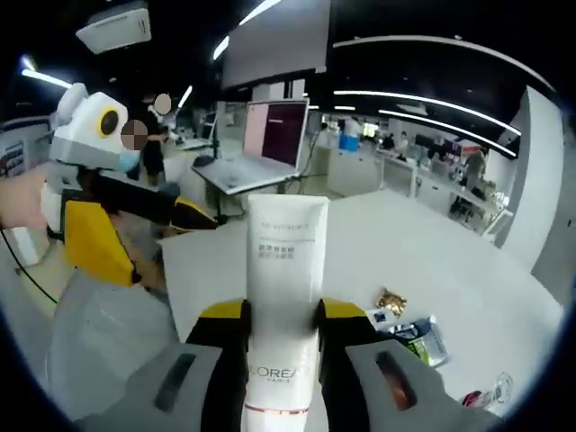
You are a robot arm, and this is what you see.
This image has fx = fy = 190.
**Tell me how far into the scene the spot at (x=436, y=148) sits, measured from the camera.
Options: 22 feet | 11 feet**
11 feet

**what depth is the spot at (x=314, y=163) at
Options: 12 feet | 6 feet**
12 feet

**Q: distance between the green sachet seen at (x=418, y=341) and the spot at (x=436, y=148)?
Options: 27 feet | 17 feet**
17 feet

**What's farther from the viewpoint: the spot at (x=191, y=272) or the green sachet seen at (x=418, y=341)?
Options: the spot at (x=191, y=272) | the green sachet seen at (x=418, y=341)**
the spot at (x=191, y=272)

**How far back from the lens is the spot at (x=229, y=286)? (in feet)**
1 foot

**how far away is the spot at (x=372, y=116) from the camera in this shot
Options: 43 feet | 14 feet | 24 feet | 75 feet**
14 feet

